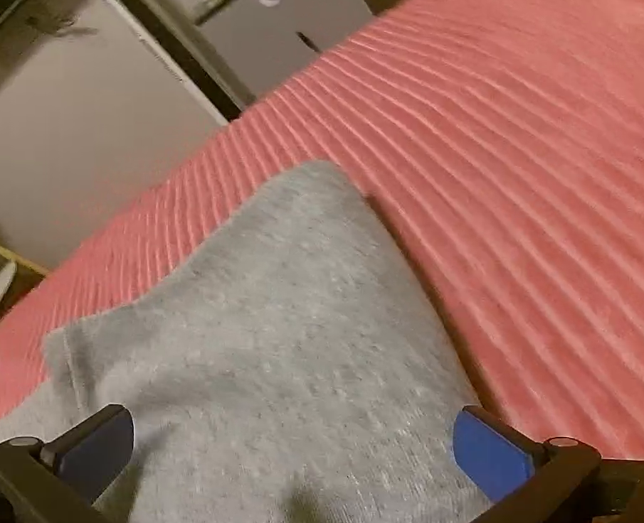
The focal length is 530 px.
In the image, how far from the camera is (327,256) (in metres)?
0.292

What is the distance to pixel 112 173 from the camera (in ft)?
6.830

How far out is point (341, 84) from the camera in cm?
51.5

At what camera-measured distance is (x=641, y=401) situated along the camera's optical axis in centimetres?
17.0

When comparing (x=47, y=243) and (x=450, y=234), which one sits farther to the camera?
(x=47, y=243)

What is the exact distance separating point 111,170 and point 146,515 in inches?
81.33

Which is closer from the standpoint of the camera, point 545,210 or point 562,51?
point 545,210

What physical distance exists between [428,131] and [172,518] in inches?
11.91

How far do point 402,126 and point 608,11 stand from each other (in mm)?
196

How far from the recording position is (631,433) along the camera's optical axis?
0.541 feet

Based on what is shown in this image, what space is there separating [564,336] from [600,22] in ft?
0.880

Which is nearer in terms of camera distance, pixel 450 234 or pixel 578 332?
pixel 578 332

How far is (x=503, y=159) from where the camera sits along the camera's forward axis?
308 mm

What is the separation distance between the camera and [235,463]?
22.8 centimetres

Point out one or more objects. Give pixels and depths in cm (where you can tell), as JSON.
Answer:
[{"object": "furniture", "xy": [285, 11], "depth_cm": 141.2}, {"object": "bedcover", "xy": [605, 175], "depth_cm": 25.3}, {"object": "pants", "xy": [285, 317]}]

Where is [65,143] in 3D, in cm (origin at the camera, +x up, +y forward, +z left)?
(50.0, 196.8, 105.4)

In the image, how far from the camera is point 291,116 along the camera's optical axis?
53.1 cm

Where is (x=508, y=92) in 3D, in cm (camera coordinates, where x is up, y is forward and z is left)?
(12.0, 34.5, -13.2)
